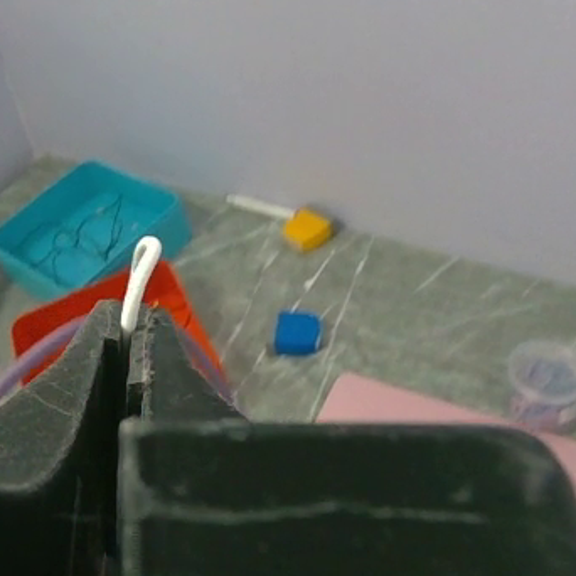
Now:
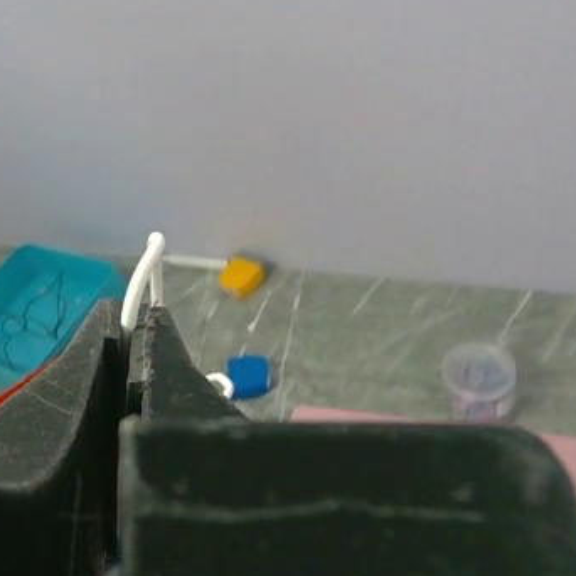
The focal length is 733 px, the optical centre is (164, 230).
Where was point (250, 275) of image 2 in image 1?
[315, 231]
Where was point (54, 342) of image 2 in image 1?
[104, 264]
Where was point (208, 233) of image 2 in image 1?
[277, 180]
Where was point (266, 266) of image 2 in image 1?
[335, 225]
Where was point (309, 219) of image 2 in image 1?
[390, 182]
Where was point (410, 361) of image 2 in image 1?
[471, 348]
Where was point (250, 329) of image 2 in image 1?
[306, 285]
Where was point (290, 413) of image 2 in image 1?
[333, 380]
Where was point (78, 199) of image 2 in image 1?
[151, 123]
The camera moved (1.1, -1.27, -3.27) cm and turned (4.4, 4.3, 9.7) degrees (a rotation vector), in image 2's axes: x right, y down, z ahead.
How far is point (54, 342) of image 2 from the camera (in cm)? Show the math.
Match in image 1: (104, 264)
Lens distortion: small
Corrected for the turn = (104, 264) rotated by (-4.4, -4.3, -9.7) degrees = (59, 336)
Parallax in y = 336 - 342 = -6 px, too small to triangulate
Depth by eye ~ 91.2 cm
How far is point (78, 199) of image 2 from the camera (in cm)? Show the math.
Match in image 1: (151, 123)
Lens distortion: small
Corrected for the turn = (151, 123) rotated by (-4.4, -4.3, -9.7) degrees = (83, 188)
Parallax in y = 188 - 199 = -11 px
Pixels from centre = 188 - 230 = -42 px
Depth = (focal length * move down - pixels from centre * move ahead) / parallax = (733 * (-1.27) - (-42) * (-3.27)) / (-11) = (-930.91 - 137.34) / (-11) = -1068.25 / (-11) = 97.1 cm
